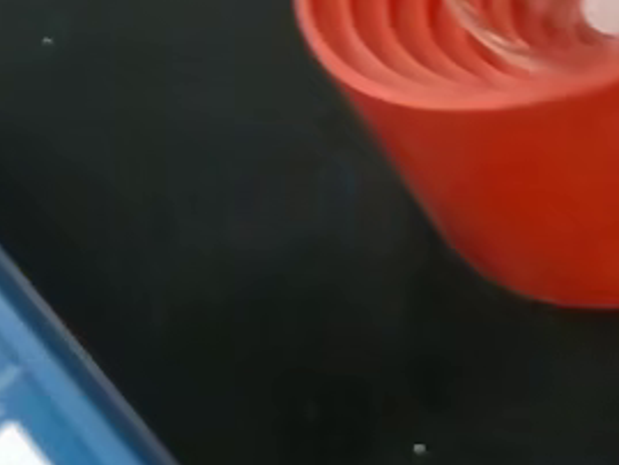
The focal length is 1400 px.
What distance separates pixel <548, 107> from the camera?
[A] 9.4 centimetres
[B] 18.7 centimetres
[B] 18.7 centimetres
Compute the depth of pixel <302, 256> in camera coordinates.
[A] 26.1 centimetres
[B] 52.1 centimetres
[A] 26.1 centimetres
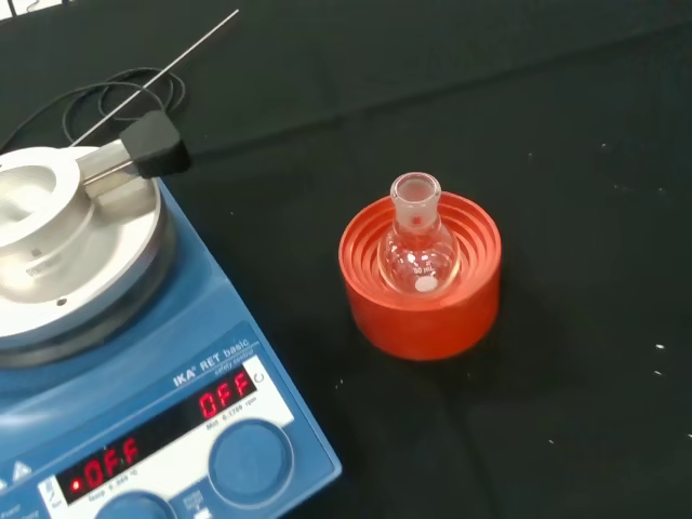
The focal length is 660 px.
What distance separates pixel <303, 296> from the camera?
[A] 20.4 centimetres
[B] 43.5 centimetres
[C] 198.9 centimetres
[D] 93.1 centimetres
[B] 43.5 centimetres
Compute the depth of pixel <305, 363> in camera coordinates.
[A] 76.9 centimetres
[B] 147.5 centimetres
[C] 40.1 centimetres
[C] 40.1 centimetres
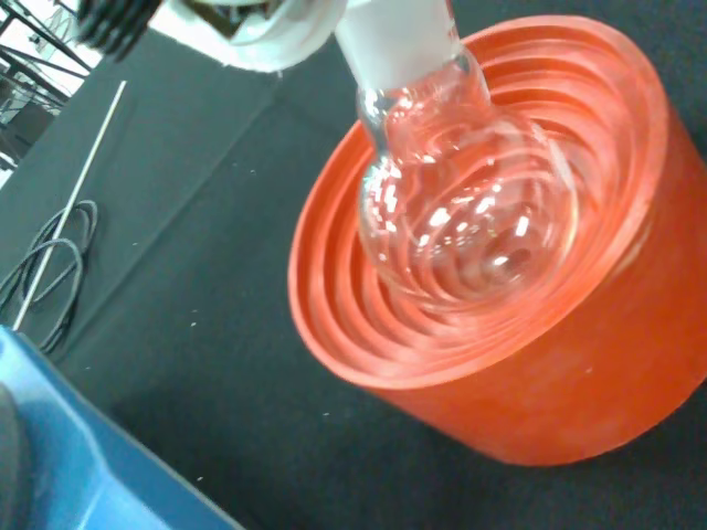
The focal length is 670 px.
What distance separates pixel <414, 253> from the camera?
[A] 7.9 centimetres
[B] 26.9 centimetres
[C] 14.6 centimetres
[C] 14.6 centimetres
Compute the depth of pixel <379, 391> in camera coordinates.
[A] 8.9 centimetres
[B] 13.4 centimetres
[B] 13.4 centimetres
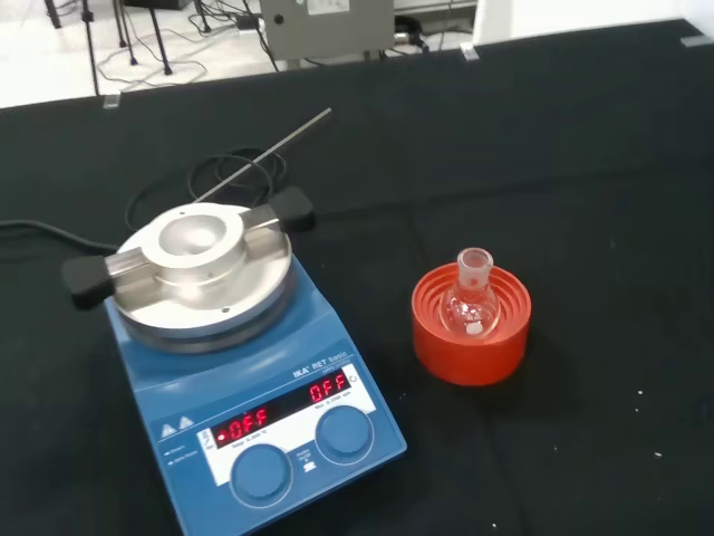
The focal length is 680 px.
What distance separates pixel <133, 56> from the camera?
[A] 426.8 centimetres
[B] 269.8 centimetres
[B] 269.8 centimetres
Compute the depth of pixel <367, 176> in camera coordinates.
[A] 40.1 centimetres
[B] 76.6 centimetres
[B] 76.6 centimetres
